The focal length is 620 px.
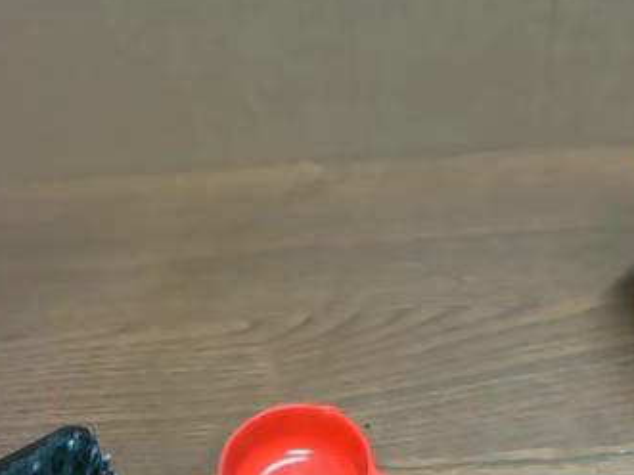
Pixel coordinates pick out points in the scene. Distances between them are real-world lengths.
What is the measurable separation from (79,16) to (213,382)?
37.2cm

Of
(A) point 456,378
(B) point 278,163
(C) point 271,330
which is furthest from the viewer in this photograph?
(B) point 278,163

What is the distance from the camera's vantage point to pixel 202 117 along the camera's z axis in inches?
23.87

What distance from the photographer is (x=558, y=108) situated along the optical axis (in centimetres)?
57.1

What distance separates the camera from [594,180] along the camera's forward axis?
1.684 ft

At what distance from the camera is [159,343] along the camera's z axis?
40.0 centimetres

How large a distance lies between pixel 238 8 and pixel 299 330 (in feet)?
1.014

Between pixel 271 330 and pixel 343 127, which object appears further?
pixel 343 127

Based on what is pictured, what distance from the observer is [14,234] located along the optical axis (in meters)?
0.555

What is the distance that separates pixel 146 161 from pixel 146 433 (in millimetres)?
353

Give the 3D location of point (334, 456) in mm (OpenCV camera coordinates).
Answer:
(9, 100, 285)

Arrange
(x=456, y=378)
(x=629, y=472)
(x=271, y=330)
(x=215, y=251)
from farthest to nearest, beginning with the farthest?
(x=215, y=251)
(x=271, y=330)
(x=456, y=378)
(x=629, y=472)

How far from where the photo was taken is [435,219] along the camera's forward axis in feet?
1.611

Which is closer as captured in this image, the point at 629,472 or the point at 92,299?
the point at 629,472

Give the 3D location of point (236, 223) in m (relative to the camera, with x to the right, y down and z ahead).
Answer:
(-0.063, -0.012, 0.525)

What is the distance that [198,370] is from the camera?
0.374 m

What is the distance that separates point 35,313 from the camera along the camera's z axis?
0.449 metres

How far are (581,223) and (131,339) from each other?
1.083 ft

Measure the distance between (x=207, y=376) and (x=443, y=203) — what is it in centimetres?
24.6

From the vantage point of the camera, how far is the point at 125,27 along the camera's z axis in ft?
1.878

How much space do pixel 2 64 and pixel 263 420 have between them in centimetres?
46.6

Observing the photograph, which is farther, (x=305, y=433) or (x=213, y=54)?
(x=213, y=54)

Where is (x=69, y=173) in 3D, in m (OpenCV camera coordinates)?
(-0.236, -0.062, 0.645)
